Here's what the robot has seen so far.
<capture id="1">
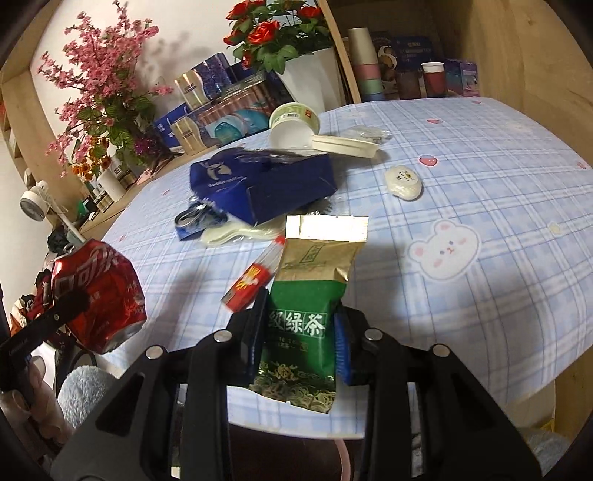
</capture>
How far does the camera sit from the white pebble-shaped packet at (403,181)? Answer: 0.205 meters
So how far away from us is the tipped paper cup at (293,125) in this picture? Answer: 0.317 meters
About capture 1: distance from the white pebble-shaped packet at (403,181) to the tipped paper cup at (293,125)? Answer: 0.194 meters
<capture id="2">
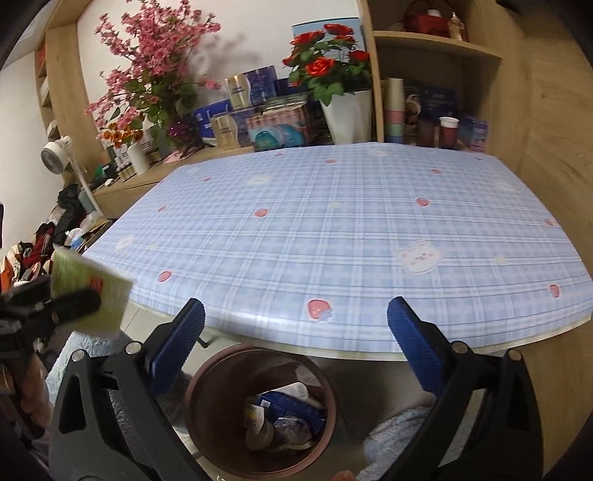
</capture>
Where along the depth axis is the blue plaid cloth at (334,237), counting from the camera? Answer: 0.334 meters
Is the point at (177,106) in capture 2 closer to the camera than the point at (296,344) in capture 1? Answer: nope
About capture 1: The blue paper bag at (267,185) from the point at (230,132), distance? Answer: 0.503 meters
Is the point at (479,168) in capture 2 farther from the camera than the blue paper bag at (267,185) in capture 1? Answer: yep
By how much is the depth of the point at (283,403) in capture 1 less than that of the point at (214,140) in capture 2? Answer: 0.948 meters
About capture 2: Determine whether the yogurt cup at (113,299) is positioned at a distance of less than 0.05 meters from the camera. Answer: nope
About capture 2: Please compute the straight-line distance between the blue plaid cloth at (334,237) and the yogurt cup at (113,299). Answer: 0.288 meters
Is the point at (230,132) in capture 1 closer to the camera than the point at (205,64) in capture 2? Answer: yep
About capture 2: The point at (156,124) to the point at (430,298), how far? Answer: 1.416 meters
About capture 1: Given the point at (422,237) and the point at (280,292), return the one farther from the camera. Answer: the point at (422,237)
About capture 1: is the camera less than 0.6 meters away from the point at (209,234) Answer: yep
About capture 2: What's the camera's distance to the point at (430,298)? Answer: 0.225 meters
